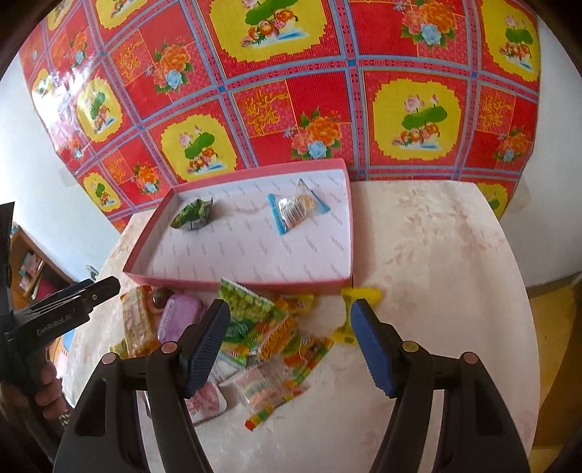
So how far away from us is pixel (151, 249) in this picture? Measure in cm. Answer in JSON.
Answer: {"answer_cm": 28.4}
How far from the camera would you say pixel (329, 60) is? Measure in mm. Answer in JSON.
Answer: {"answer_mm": 168}
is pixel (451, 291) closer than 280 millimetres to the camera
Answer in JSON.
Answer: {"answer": true}
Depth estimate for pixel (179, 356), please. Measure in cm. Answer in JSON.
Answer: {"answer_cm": 6.7}
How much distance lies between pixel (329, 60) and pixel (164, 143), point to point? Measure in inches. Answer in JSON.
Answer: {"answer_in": 9.8}
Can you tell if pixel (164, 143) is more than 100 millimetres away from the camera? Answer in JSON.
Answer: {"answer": true}
